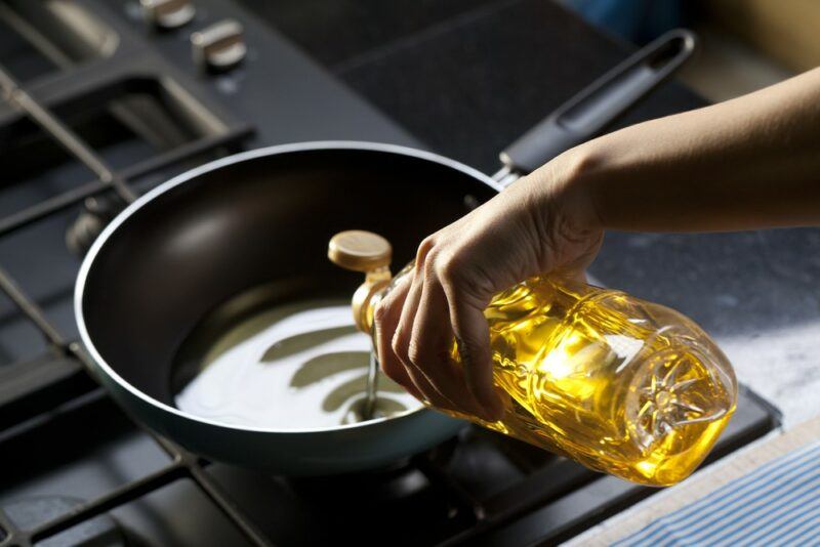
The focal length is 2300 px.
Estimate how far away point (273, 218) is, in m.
1.36
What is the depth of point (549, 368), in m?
1.10
